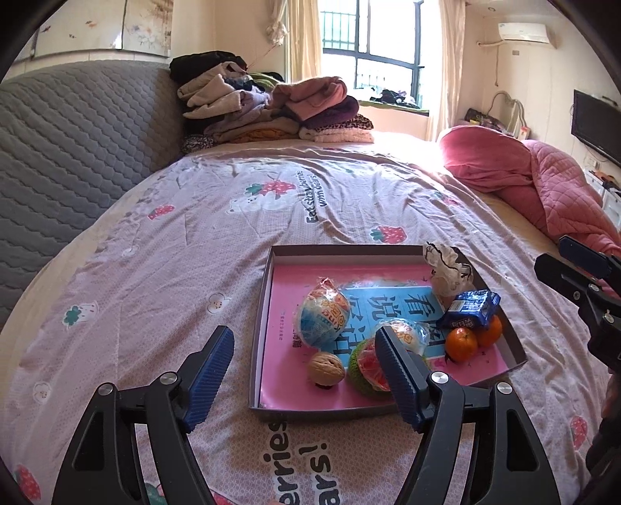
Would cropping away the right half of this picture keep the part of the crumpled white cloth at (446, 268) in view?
no
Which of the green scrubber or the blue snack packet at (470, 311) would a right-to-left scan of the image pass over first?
the blue snack packet
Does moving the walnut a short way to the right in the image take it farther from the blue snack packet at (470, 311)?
no
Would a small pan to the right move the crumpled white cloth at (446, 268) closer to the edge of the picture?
no
